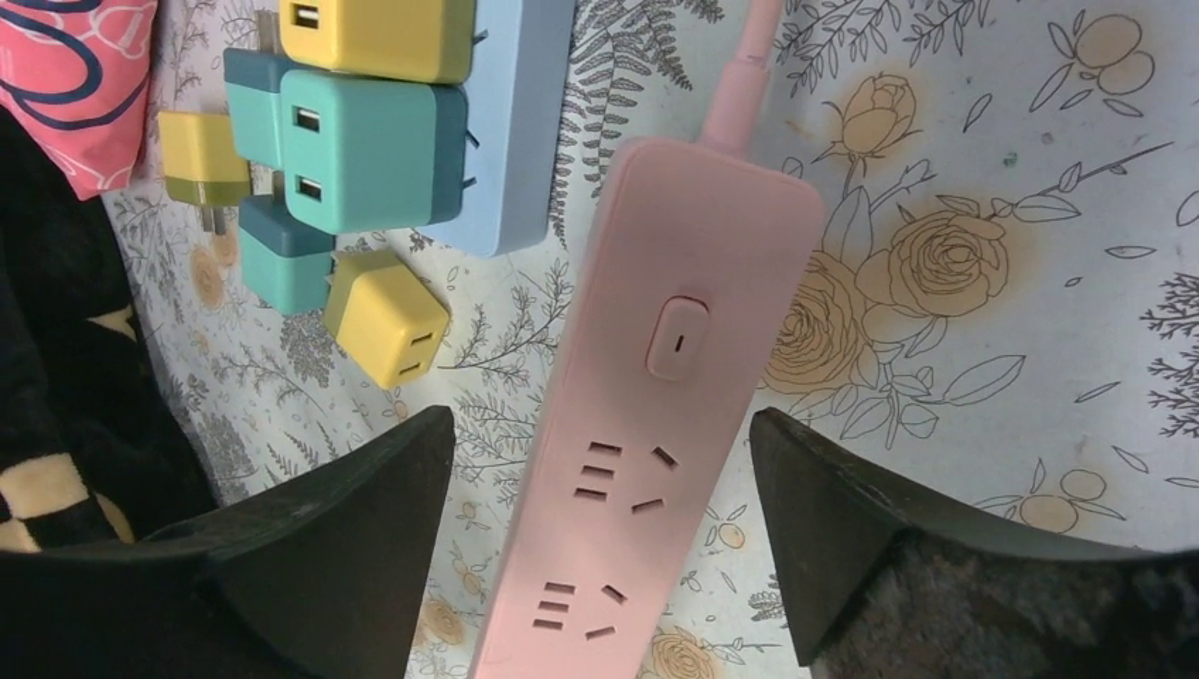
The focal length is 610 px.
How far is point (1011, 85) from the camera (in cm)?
13.3
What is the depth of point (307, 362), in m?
0.333
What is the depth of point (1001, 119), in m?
0.135
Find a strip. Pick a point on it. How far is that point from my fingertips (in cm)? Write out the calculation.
Where the fingertips would meet: at (602, 422), depth ≈ 14.9 cm
Strip: at (665, 410), depth ≈ 12.3 cm
Ahead = object depth − fingertip depth = 12.3 − 14.9 = -2.6 cm
Right of the fingertips ≈ 1.3 cm
Down from the fingertips ≈ -0.5 cm
Straight-line distance = √(ahead² + right² + down²) = √((-2.6)² + 1.3² + (-0.5)²) = 2.9 cm
